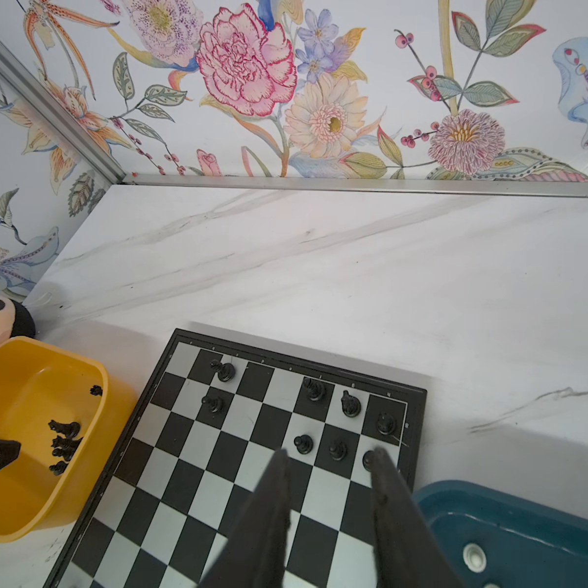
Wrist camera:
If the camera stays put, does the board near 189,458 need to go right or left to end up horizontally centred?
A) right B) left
A
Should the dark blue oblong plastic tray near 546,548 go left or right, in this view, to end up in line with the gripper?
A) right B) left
B
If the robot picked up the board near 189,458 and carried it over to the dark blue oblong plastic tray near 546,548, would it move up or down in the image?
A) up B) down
B
